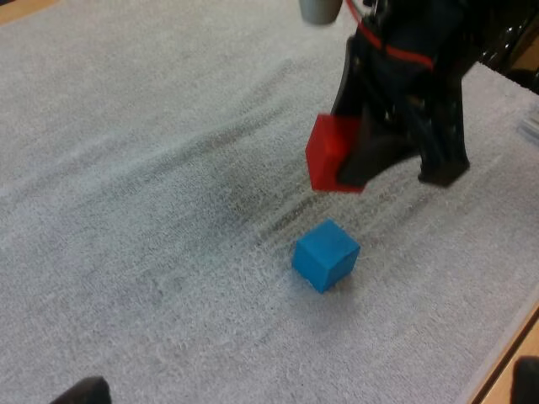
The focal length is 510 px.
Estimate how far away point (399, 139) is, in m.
0.320
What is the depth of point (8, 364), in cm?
40.4
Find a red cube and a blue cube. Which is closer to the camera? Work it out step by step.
Red cube: at (333, 155), depth ≈ 35.7 cm
Blue cube: at (326, 255), depth ≈ 44.6 cm
Depths: 35.7 < 44.6
Closer to the camera: red cube
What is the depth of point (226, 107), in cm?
61.8
